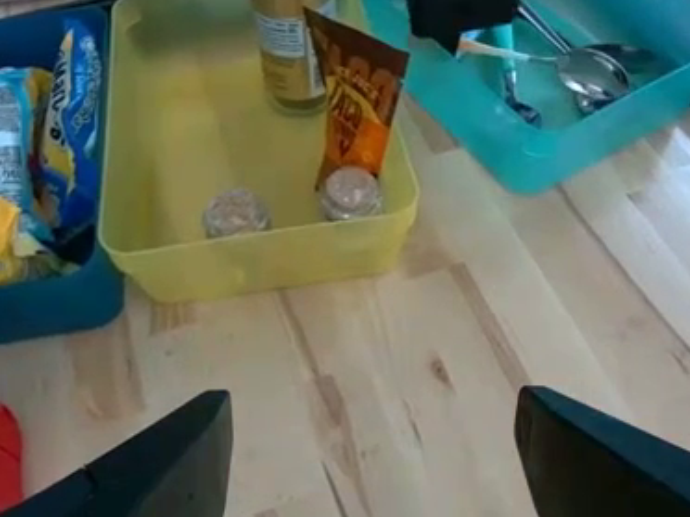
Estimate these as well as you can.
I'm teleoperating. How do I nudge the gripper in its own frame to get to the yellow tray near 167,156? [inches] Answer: 5.4 inches to the left, 0.3 inches up, 15.0 inches forward.
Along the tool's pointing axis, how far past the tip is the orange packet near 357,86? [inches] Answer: Roughly 11.2 inches.
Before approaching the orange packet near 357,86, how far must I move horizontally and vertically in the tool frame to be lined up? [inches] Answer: 0.2 inches to the right, 2.3 inches up.
